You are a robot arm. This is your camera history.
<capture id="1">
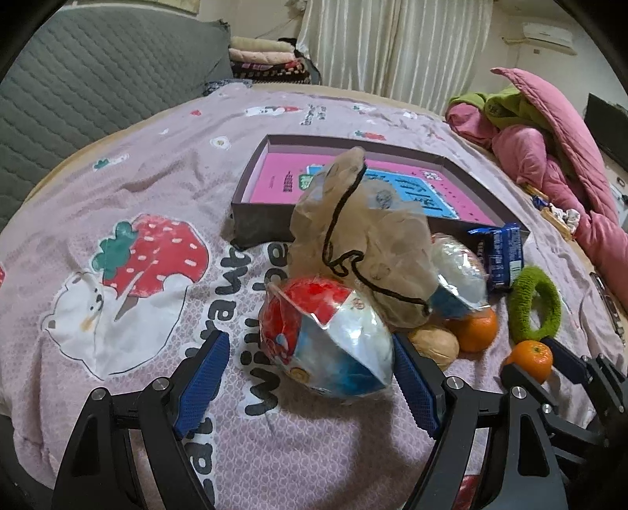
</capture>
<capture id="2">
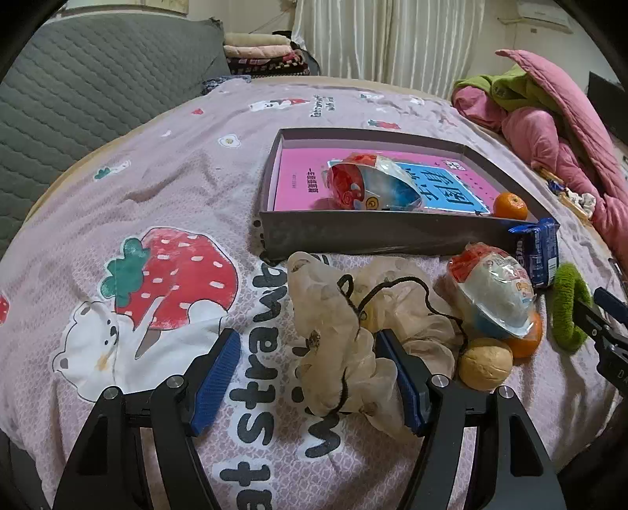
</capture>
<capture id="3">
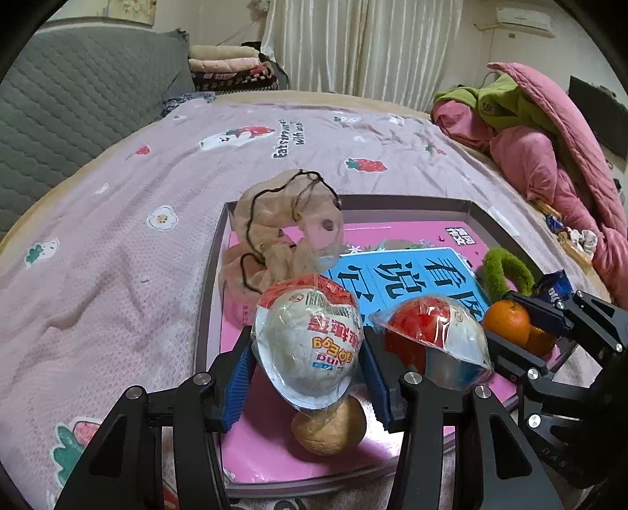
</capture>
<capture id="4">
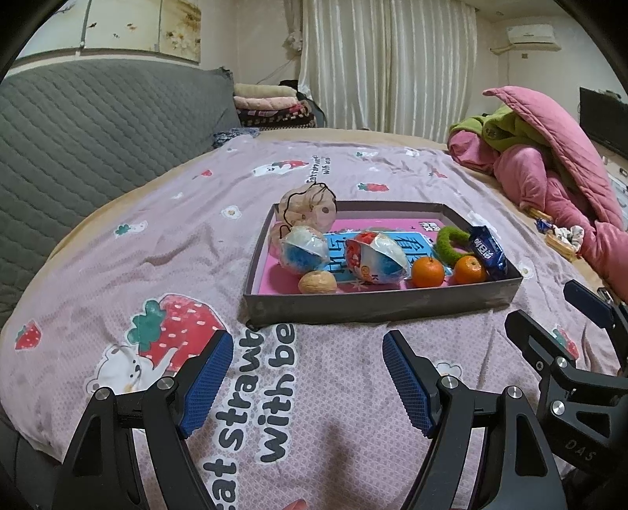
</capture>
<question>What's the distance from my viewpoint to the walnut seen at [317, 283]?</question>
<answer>Roughly 218 mm.</answer>
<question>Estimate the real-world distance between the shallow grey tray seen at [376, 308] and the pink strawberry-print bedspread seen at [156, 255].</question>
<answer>Roughly 300 mm.</answer>
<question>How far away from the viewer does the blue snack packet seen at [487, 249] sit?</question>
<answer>Roughly 214 mm.</answer>
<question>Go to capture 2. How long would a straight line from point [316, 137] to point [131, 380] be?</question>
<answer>Roughly 342 mm.</answer>
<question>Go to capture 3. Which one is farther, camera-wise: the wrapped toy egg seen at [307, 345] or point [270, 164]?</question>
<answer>Point [270, 164].</answer>
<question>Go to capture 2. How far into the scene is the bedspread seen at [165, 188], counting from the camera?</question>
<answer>Roughly 240 mm.</answer>
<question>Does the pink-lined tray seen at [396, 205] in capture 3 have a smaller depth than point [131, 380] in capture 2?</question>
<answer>No.</answer>
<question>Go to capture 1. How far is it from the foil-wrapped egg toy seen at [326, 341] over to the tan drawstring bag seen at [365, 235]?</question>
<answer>Roughly 49 mm.</answer>
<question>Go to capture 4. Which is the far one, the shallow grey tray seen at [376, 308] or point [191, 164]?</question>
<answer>Point [191, 164].</answer>
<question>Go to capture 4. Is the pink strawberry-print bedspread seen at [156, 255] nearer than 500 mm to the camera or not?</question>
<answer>Yes.</answer>
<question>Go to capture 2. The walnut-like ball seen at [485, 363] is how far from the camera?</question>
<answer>Roughly 94 mm.</answer>
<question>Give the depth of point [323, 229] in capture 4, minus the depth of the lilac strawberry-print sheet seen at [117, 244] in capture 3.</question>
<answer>110 mm.</answer>
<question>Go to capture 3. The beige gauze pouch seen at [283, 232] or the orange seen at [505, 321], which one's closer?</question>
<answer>The orange.</answer>
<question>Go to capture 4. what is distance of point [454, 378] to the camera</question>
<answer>Roughly 71 mm.</answer>
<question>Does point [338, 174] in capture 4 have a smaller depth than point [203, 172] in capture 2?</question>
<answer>No.</answer>
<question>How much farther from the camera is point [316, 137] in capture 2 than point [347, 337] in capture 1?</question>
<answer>220 mm.</answer>
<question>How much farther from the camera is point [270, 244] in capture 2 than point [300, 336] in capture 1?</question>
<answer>66 mm.</answer>
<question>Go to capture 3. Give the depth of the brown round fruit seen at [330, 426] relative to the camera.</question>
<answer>Roughly 89 mm.</answer>
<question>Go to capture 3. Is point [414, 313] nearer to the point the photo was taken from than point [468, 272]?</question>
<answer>Yes.</answer>
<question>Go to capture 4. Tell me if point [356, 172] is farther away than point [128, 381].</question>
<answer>Yes.</answer>
